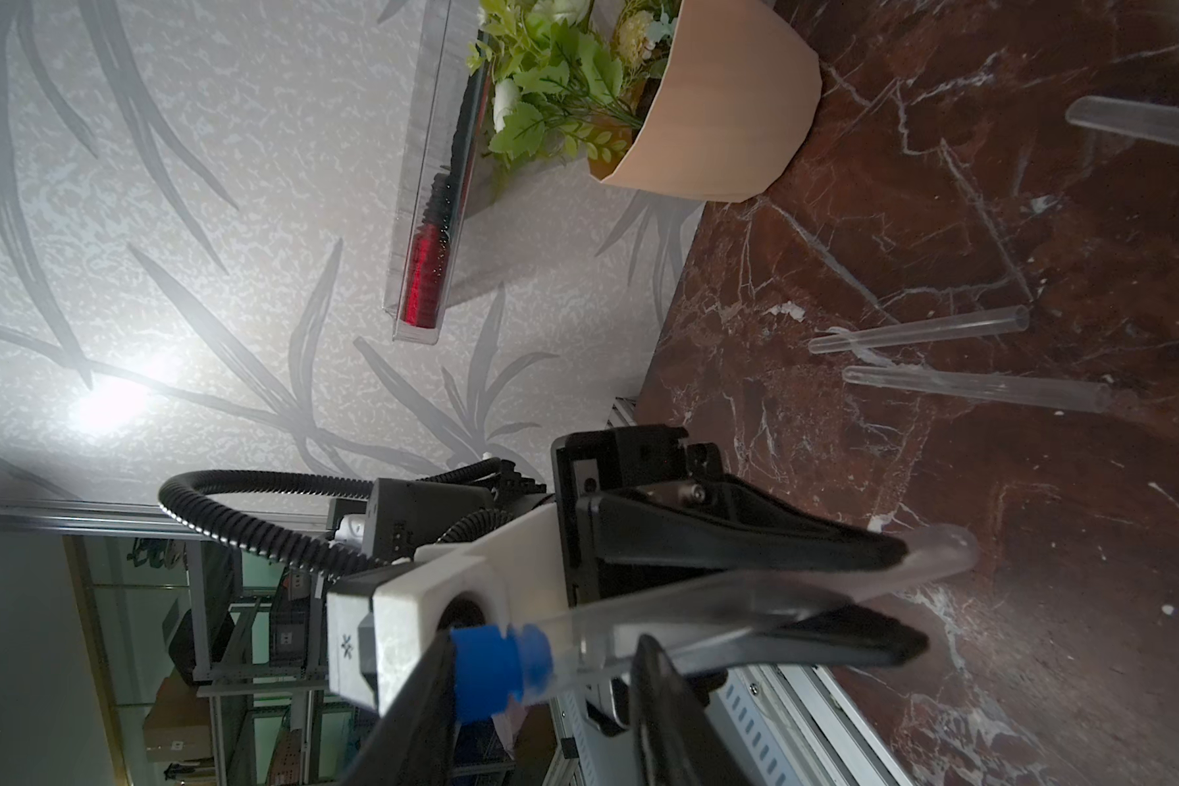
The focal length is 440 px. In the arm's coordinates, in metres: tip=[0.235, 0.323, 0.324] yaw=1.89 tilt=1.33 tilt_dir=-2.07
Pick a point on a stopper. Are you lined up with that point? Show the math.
Stopper: pixel (496, 666)
Going straight down, the gripper lands at: (777, 638)
Offset right in the picture: about 0.009 m (measured in the arm's xy plane; from this camera angle, the point appears left of the landing spot)
Offset up in the picture: about -0.001 m
Picture right, in the arm's axes = (cos(yaw), sin(yaw)) = (cos(1.89), sin(1.89)) = (-0.314, 0.949)
Picture up, in the arm's axes = (-sin(yaw), cos(yaw)) = (-0.949, -0.314)
Move = offset right * picture right + offset up * picture up = 0.009 * (-0.314, 0.949) + (-0.001) * (-0.949, -0.314) = (-0.002, 0.009) m
Target = tip + move = (0.235, 0.323) + (-0.002, 0.009) = (0.233, 0.332) m
Distance to move = sqrt((-0.002)^2 + 0.009^2) = 0.009 m
Lined up (within 0.02 m)? 0.009 < 0.02, so yes
